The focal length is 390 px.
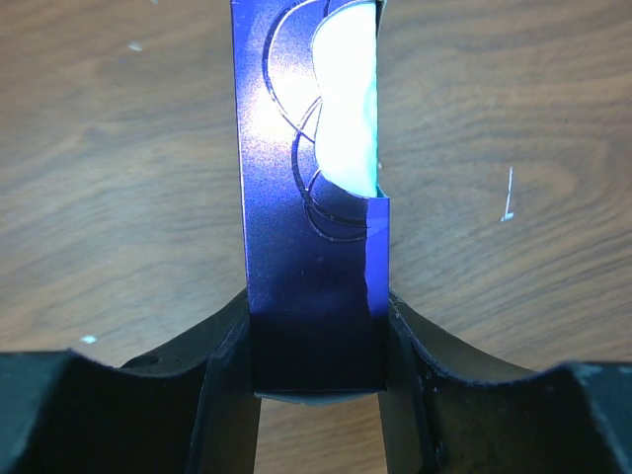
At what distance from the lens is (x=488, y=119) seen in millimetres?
172

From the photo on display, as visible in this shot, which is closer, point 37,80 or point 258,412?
point 258,412

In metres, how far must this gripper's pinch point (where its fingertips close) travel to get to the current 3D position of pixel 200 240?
0.068

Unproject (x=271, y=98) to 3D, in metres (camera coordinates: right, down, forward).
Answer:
(-0.014, -0.037, 0.099)

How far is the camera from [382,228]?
10.4 centimetres

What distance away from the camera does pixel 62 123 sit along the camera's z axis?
17.6 centimetres

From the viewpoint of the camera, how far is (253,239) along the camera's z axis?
0.104 meters

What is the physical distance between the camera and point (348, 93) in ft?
0.325

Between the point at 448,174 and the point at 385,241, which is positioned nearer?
the point at 385,241

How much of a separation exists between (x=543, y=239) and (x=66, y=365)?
0.190 meters

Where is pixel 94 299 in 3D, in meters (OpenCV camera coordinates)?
(-0.111, 0.027, 0.187)

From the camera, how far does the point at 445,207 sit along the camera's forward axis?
17.7cm

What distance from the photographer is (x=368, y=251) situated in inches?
4.11

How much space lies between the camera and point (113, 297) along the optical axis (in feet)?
0.612

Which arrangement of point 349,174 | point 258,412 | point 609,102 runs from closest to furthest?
point 349,174
point 258,412
point 609,102

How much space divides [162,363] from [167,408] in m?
0.022

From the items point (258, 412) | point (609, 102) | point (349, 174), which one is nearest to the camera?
point (349, 174)

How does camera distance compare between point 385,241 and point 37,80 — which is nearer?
point 385,241

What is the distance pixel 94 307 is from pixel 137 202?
2.23 inches

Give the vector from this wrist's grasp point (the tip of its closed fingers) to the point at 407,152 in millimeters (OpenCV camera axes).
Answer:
(39, -59, 25)

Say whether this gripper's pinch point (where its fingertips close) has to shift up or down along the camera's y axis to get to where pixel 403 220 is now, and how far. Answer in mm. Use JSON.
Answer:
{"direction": "up", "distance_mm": 28}

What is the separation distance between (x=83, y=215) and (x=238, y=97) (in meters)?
0.125

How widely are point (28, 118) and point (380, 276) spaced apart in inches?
7.07

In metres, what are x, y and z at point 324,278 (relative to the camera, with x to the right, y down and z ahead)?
(0.000, 0.010, 0.105)

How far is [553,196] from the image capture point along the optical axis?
17.5 cm

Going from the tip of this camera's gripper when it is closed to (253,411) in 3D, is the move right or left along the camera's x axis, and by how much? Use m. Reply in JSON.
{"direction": "left", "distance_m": 0.020}

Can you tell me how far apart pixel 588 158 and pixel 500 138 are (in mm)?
41
